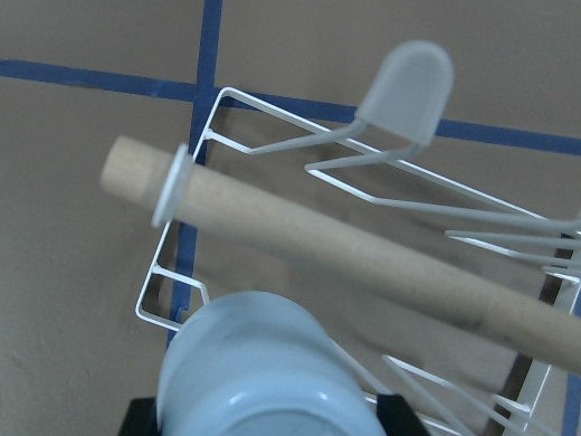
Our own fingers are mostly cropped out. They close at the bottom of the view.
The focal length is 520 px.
[request] What vertical offset, in the gripper frame, lies between the cup near (x=264, y=395) and the gripper's approach axis?
[reply] 0.020 metres up
